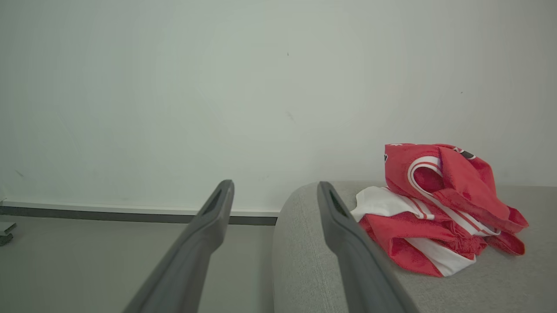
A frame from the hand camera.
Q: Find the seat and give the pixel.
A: (304, 248)
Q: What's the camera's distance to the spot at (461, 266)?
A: Approximately 9.6 inches.
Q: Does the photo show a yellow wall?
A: No
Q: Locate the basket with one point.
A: I don't see the basket anywhere in the frame.
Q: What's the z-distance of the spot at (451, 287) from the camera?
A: That's 9.4 inches.
